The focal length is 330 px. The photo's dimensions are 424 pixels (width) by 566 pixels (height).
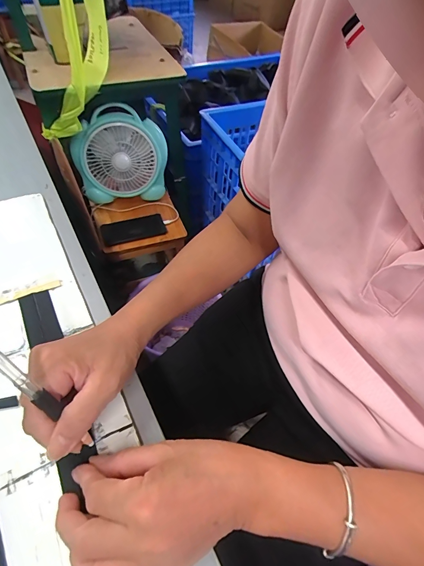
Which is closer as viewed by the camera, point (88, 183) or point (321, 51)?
point (321, 51)

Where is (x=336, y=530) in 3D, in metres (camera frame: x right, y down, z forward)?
(0.088, 0.175, 0.231)

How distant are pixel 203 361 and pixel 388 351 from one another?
0.32 metres

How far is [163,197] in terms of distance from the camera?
0.96 m

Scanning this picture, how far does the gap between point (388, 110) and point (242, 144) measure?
0.99m

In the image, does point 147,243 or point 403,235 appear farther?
point 147,243

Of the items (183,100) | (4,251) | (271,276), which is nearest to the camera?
(271,276)

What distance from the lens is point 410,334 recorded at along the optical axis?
225 millimetres

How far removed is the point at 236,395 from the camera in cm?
50.9

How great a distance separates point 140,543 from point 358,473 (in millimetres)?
176

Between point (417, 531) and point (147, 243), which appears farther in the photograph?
point (147, 243)

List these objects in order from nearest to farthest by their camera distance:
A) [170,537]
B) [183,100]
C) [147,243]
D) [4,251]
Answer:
[170,537], [4,251], [147,243], [183,100]

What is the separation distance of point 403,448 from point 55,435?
10.91 inches

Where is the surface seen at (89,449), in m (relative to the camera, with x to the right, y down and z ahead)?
(-0.101, 0.137, 0.268)

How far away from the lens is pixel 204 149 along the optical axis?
3.380 feet

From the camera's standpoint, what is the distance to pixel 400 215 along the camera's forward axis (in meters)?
0.21

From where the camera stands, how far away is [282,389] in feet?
1.33

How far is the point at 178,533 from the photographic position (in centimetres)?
20.3

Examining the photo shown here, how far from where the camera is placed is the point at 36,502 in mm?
248

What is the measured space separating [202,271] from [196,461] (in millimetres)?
189

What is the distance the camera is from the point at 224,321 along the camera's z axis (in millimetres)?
520

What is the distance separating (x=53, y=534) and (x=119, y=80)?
79.4 centimetres

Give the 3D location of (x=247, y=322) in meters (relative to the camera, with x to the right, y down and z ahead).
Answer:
(0.057, 0.064, 0.524)
